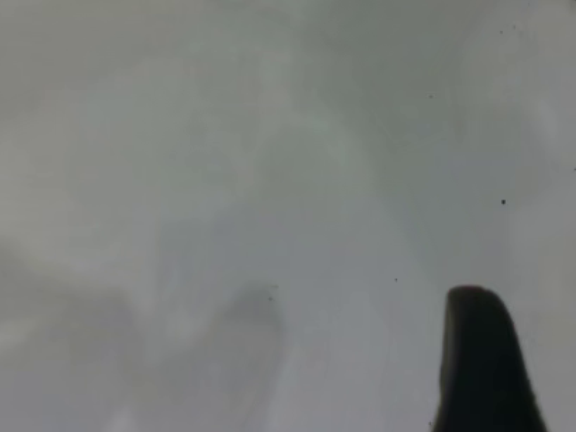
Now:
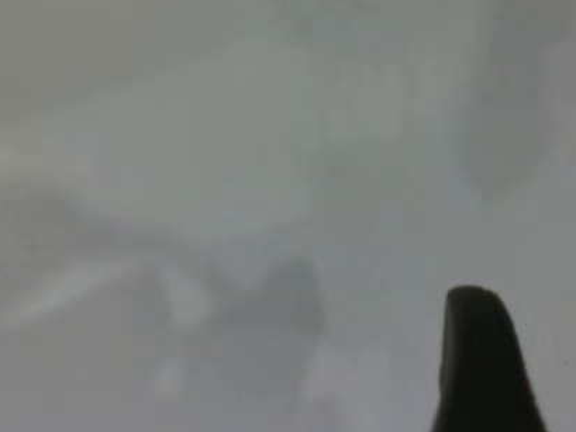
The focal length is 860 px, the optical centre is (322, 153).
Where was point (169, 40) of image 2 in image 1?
[23, 56]
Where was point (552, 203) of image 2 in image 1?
[445, 180]
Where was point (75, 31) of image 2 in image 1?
out of view
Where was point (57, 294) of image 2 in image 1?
out of view
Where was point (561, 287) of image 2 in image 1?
[461, 263]
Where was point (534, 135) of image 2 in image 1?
[420, 115]
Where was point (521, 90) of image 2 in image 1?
[403, 72]
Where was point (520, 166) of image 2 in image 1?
[409, 148]
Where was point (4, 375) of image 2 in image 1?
out of view
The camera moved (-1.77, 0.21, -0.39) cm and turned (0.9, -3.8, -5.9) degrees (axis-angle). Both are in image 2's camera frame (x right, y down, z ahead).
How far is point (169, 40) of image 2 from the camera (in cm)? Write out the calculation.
Match in image 1: (23, 56)
Lens distortion: small
With the camera's turn undone = (23, 56) rotated by (-0.9, 3.8, 5.9) degrees = (96, 45)
Parallax in x = 96 - 169 = -73 px
Pixels from centre = 96 - 322 = -226 px
Depth = (focal length × move right - pixels from centre × move ahead) / parallax = (860 × (-1.77) - (-226) × (-0.39)) / (-73) = (-1522.2 - 88.14) / (-73) = -1610.34 / (-73) = 22.1 cm
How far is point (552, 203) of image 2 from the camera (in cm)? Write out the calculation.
Match in image 1: (445, 180)
Lens distortion: small
With the camera's turn undone = (445, 180) rotated by (-0.9, 3.8, 5.9) degrees = (500, 210)
Parallax in x = 500 - 552 = -52 px
Pixels from centre = 500 - 322 = 178 px
Depth = (focal length × move right - pixels from centre × move ahead) / parallax = (860 × (-1.77) - 178 × (-0.39)) / (-52) = (-1522.2 - (-69.42)) / (-52) = -1452.78 / (-52) = 27.9 cm
